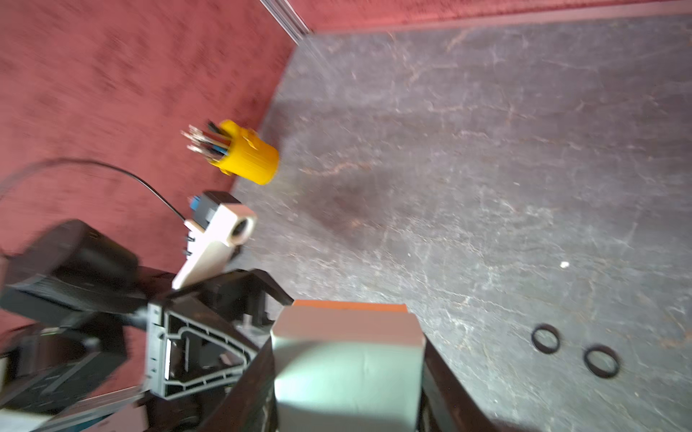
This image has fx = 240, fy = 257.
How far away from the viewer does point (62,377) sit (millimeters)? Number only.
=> 203
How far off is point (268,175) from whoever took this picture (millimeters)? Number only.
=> 563
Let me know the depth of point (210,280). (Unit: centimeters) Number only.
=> 23.7
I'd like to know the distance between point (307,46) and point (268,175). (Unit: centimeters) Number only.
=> 33.0
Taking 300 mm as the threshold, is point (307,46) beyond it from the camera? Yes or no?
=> Yes
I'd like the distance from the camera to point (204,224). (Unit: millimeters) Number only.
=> 216
